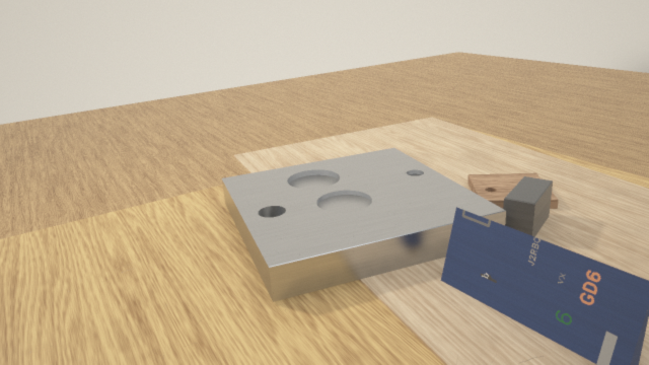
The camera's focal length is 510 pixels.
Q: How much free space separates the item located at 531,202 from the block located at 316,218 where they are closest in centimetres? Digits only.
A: 0.5
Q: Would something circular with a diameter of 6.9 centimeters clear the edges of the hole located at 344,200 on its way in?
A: no
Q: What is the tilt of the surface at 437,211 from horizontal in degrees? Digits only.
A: 0
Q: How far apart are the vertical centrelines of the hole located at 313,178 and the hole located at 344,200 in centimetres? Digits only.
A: 6.5
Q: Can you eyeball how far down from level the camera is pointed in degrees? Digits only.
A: 21
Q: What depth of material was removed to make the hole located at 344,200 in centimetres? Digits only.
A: 0.4
